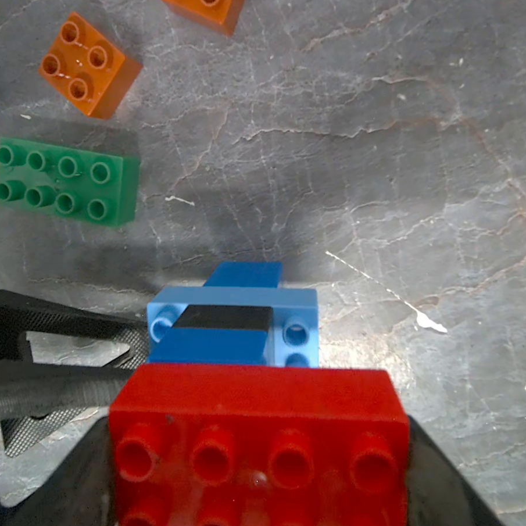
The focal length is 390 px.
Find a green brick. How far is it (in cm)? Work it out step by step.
Location: (79, 185)
Edges: (60, 217), (71, 149)
Span in pixels = √((71 − 60)² + (217 − 149)²) = 69 px
Physical span ≈ 3.0 cm
Depth = focal length × physical span / span in pixels = 390 × 3.0 / 69 = 17.0 cm
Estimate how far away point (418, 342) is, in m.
0.192
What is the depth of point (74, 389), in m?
0.122
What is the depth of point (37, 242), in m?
0.213
